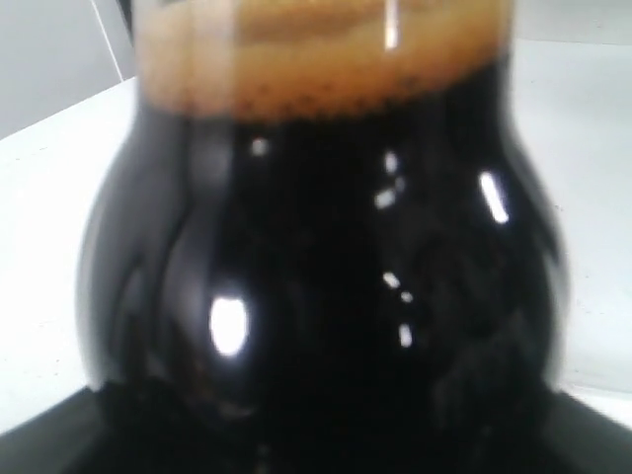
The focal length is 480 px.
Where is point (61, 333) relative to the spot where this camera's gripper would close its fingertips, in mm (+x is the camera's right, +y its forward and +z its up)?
(-153, 175, -39)

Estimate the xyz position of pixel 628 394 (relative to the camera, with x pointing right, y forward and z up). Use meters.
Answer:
(0.137, 0.214, -0.078)

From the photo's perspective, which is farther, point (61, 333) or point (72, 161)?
point (72, 161)

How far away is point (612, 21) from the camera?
2.017ft

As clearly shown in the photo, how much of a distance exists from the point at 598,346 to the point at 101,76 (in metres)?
1.021

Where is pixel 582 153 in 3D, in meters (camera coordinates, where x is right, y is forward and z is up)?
(0.213, 0.390, 0.049)

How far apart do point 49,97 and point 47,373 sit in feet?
2.651

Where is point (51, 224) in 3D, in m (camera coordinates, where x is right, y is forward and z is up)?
(-0.211, 0.394, -0.008)

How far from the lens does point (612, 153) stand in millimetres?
382

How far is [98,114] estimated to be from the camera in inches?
22.31

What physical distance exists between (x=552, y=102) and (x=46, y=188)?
482 mm

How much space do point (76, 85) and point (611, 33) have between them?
913mm

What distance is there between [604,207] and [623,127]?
0.422 feet

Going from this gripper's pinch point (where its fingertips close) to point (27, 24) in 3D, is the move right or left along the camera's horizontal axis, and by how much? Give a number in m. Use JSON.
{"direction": "left", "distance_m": 0.501}

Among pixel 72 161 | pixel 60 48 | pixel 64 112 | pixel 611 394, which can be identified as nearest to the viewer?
pixel 611 394

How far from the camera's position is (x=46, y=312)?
0.311 m

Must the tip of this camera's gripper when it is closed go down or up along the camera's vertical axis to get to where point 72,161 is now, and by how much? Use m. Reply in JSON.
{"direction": "up", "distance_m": 0.084}

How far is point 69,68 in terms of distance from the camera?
945mm

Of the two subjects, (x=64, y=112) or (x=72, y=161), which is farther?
(x=64, y=112)

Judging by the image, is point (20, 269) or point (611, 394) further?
point (20, 269)

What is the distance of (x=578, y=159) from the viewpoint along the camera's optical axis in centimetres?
38.4

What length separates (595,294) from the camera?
10.42 inches

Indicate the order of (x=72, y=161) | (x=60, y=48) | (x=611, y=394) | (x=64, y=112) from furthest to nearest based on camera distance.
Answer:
(x=60, y=48) → (x=64, y=112) → (x=72, y=161) → (x=611, y=394)

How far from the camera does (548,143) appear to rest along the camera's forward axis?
0.412m

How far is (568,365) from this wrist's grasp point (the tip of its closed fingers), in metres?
0.167

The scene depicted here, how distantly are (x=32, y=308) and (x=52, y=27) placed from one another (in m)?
0.765

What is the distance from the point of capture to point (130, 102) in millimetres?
587
